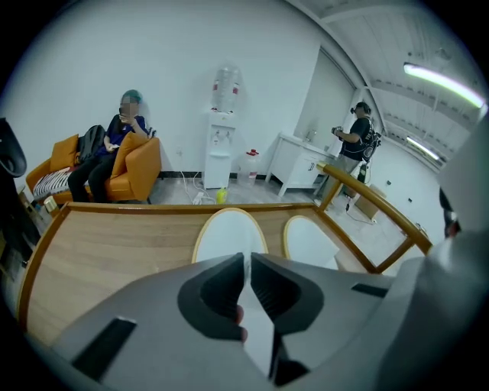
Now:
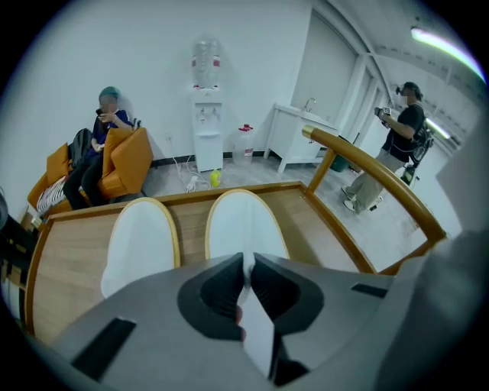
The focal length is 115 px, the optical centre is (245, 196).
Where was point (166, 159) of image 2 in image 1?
[173, 172]
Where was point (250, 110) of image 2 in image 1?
[258, 137]
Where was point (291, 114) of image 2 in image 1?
[294, 143]
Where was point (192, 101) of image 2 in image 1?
[210, 122]
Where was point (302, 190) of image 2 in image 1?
[316, 209]
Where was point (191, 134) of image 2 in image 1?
[203, 152]
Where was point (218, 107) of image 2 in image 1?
[231, 131]
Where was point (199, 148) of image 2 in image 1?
[209, 166]
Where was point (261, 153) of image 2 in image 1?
[263, 177]
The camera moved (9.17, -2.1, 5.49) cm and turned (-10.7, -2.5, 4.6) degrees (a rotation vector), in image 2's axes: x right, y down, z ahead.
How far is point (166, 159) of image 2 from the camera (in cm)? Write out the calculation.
Same point in image 1: (173, 172)
Lens distortion: too large to triangulate
Depth by eye ≈ 123.1 cm
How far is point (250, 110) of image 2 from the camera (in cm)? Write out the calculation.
Same point in image 1: (258, 137)
Lens distortion: too large to triangulate
Depth by eye ≈ 117.2 cm
